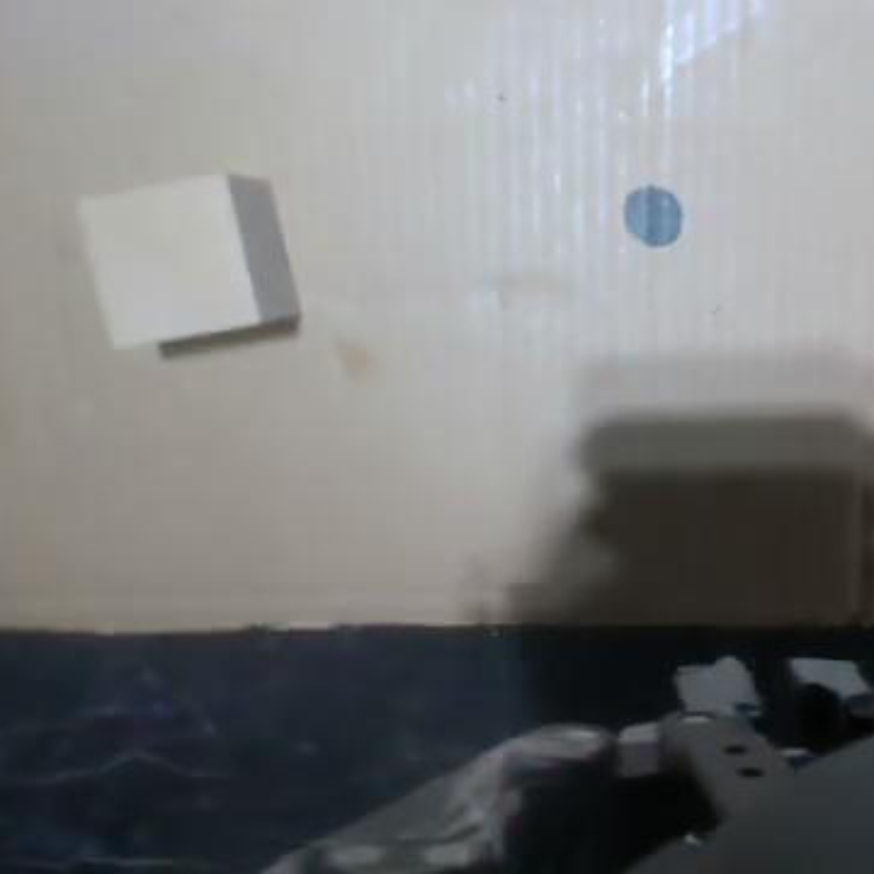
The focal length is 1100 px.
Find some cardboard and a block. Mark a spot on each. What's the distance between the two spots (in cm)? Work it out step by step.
Cardboard: pixel (870, 384), depth ≈ 40.7 cm
Block: pixel (185, 239), depth ≈ 35.3 cm
Offset in the image plane ≈ 23.8 cm
Depth offset = 40.7 - 35.3 = 5.4 cm
Straight-line distance = √(offset in the image plane² + depth offset²) = √(23.8² + 5.4²) = 24.4 cm
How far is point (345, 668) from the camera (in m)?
0.435
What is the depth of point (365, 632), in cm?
43.2
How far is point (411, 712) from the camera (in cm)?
43.7
